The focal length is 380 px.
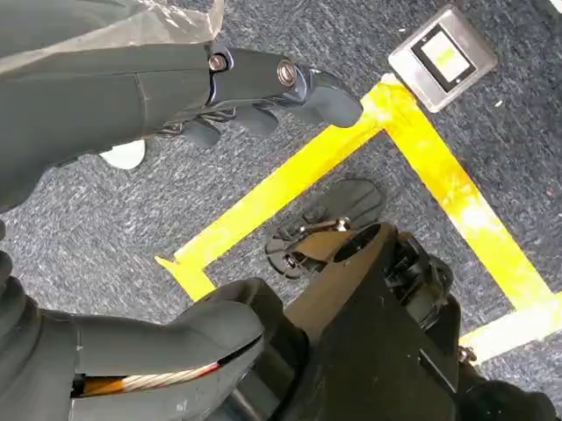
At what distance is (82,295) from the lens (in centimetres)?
86.8

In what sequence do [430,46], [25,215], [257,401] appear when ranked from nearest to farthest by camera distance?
[257,401] < [430,46] < [25,215]

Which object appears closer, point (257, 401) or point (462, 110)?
point (257, 401)

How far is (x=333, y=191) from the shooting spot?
69.0 cm

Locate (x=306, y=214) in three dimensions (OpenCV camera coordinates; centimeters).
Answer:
(4.7, 0.8, 70.9)

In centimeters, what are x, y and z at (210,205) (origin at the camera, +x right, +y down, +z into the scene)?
(-14.3, -0.9, 75.6)

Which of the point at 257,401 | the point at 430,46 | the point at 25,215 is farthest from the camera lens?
the point at 25,215

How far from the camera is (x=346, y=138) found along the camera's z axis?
0.674 m

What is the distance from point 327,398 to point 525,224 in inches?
25.31

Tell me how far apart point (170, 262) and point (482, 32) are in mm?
706

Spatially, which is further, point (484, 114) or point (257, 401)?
point (484, 114)

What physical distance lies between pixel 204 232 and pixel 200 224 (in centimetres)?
1.8

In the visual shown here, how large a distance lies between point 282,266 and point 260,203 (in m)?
0.129

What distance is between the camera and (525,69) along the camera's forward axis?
0.604 metres

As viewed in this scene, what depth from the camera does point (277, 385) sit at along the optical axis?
161 mm

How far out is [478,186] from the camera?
659mm

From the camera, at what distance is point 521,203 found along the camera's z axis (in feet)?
2.148

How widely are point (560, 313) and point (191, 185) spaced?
728 mm

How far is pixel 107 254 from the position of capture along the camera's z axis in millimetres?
831

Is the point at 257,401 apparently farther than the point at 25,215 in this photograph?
No

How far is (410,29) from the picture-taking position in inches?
24.30

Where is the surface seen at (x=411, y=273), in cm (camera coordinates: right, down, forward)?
(9.1, 4.4, 26.7)

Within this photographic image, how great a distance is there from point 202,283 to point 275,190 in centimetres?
26.3
